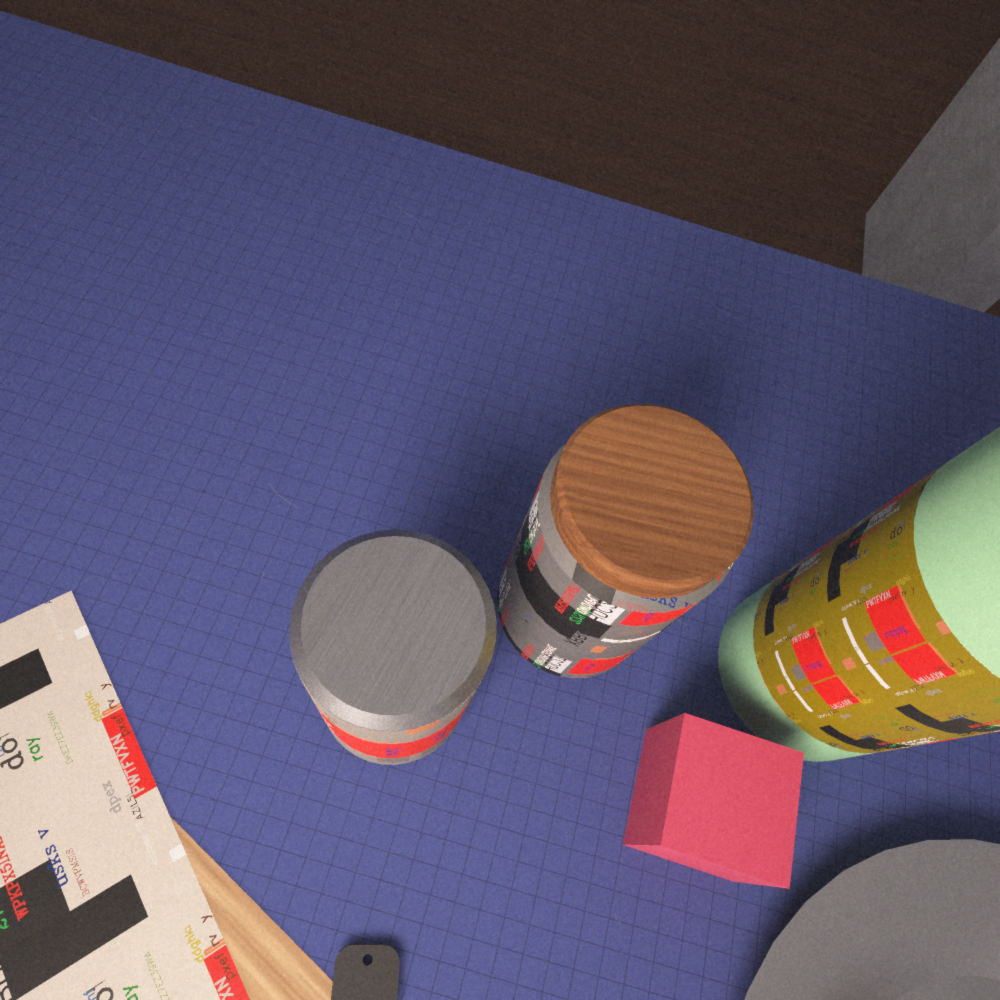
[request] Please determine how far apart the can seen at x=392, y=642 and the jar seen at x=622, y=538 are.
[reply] 0.080 m
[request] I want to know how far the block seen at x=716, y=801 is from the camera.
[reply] 0.291 m
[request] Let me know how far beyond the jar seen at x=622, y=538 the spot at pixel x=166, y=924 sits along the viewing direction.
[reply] 0.056 m
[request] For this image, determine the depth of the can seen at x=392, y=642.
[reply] 0.230 m
